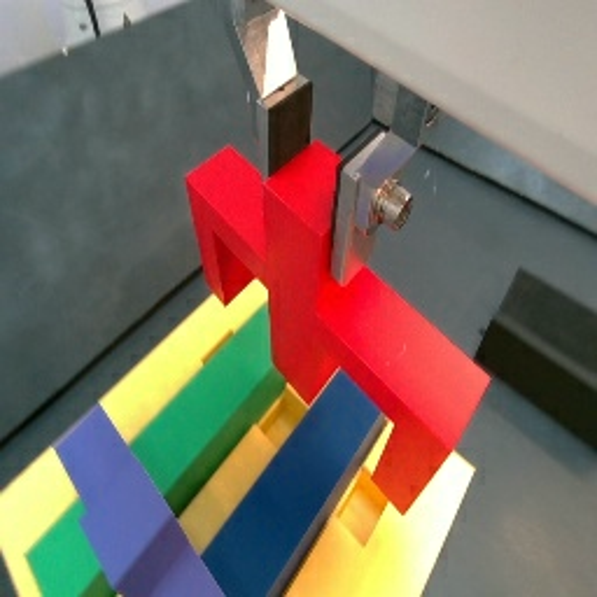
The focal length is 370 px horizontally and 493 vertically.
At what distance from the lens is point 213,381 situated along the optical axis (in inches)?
9.94

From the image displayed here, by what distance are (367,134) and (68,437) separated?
0.517 metres

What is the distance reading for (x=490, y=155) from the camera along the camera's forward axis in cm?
50.6

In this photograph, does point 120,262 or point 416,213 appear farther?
point 416,213

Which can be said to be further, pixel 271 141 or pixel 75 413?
pixel 75 413

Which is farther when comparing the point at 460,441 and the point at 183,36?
the point at 183,36

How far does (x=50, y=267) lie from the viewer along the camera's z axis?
0.336 m

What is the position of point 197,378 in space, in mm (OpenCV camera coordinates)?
(-65, 40, 253)

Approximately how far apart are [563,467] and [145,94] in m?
0.479

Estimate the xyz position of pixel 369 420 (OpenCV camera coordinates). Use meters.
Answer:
(0.050, 0.058, 0.235)

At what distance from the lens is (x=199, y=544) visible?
224 mm

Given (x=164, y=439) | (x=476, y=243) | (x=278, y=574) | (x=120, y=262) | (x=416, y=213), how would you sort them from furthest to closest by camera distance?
1. (x=416, y=213)
2. (x=476, y=243)
3. (x=120, y=262)
4. (x=164, y=439)
5. (x=278, y=574)

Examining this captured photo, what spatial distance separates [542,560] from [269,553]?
0.695 feet

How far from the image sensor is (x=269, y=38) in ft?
0.419

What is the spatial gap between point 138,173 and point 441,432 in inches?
14.11

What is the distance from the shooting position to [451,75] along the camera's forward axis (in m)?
0.064

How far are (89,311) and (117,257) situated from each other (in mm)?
48

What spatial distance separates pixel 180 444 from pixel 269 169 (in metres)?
0.148

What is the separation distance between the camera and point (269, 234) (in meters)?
0.160

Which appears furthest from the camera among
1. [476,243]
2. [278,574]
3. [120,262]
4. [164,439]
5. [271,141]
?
[476,243]

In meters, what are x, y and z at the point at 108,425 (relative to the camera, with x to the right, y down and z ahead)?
(-0.110, 0.056, 0.218)

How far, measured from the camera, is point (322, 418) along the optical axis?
0.236 metres

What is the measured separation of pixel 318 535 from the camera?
0.750ft
